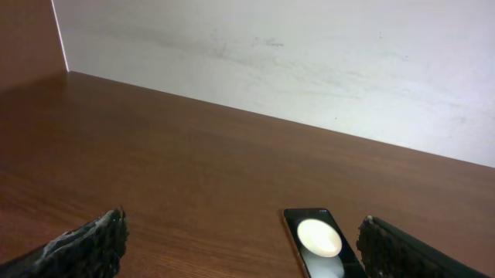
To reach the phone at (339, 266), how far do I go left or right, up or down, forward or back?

4.1 in right, then 7.3 in down, then 4.8 in forward

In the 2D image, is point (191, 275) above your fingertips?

no

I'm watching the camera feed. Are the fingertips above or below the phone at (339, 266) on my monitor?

above

